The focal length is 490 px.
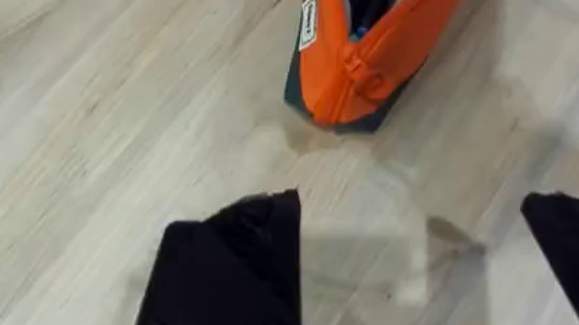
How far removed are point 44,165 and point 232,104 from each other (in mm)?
144

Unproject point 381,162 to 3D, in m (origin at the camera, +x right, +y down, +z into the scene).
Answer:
(0.069, 0.000, 0.366)

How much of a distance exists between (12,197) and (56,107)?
73 millimetres

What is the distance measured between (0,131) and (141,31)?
0.129 m

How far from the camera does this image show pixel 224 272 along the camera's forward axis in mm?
143

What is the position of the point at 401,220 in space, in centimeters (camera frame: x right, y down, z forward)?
(8.2, 4.2, 35.6)

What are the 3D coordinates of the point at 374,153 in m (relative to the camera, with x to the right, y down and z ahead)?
(0.065, -0.007, 0.368)

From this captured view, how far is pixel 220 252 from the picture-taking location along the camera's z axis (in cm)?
15.0

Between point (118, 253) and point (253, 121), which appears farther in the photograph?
point (253, 121)

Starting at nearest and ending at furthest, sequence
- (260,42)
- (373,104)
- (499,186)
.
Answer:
(373,104), (499,186), (260,42)

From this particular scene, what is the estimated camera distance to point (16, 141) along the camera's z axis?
0.368m

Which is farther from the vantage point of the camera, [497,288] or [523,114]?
[523,114]

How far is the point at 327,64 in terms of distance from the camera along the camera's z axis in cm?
31.6

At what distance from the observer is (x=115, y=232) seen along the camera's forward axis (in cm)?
35.2

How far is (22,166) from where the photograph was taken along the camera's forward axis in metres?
0.363

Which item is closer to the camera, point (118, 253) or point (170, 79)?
point (118, 253)

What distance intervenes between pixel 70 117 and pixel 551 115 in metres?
0.370

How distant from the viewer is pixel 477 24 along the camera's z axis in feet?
1.298

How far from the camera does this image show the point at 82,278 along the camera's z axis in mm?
344

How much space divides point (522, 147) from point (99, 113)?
1.061 ft

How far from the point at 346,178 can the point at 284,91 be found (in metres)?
0.081

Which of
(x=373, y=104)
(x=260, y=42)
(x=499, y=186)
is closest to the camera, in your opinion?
(x=373, y=104)

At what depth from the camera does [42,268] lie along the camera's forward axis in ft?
1.133
